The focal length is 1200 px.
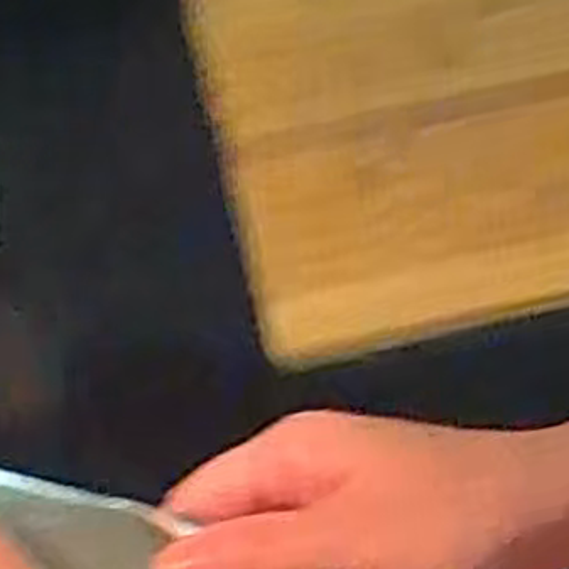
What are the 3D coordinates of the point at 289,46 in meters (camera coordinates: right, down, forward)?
(0.004, -0.151, 0.785)

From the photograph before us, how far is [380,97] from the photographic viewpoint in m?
0.766

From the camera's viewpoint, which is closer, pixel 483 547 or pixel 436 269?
pixel 483 547

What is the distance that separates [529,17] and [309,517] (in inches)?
21.17

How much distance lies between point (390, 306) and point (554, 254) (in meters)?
0.103

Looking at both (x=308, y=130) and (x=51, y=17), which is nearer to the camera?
(x=308, y=130)

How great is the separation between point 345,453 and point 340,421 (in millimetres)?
12

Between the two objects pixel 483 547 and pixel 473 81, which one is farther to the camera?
pixel 473 81

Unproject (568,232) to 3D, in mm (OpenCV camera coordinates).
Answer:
(169, -31, 711)

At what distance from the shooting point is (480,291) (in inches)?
27.43

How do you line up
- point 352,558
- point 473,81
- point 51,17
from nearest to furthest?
point 352,558
point 473,81
point 51,17

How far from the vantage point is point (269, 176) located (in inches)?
29.13

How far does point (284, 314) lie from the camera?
2.256 feet

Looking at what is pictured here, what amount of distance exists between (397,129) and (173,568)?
461mm

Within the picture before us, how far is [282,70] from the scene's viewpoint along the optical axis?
775 millimetres

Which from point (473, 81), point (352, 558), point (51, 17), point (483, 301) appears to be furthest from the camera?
point (51, 17)

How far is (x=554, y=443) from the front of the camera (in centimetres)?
35.8

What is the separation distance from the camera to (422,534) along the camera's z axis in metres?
0.331

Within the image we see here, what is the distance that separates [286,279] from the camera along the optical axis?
2.286ft

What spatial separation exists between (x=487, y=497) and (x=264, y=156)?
43.6 centimetres

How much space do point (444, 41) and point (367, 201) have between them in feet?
0.431

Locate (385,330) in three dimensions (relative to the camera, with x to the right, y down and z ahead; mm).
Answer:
(58, 26, 691)

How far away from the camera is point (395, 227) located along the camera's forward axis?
0.717 metres
